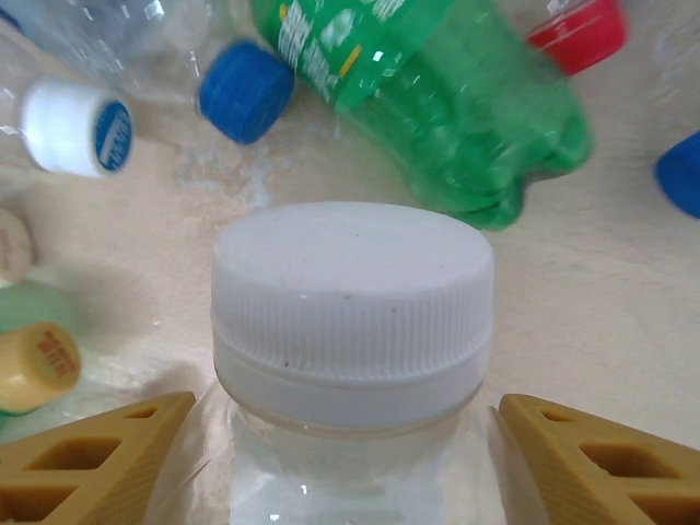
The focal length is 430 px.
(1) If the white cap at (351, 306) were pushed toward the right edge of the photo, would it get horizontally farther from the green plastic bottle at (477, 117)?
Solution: no
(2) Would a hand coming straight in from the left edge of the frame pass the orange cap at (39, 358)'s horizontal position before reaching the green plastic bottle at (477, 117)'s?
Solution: yes
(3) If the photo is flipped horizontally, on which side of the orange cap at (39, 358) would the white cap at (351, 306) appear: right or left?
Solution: left
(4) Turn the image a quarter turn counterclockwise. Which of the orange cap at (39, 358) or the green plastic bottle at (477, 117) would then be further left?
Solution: the green plastic bottle
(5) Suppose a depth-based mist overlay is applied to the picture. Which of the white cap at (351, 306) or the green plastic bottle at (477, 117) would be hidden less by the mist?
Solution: the white cap
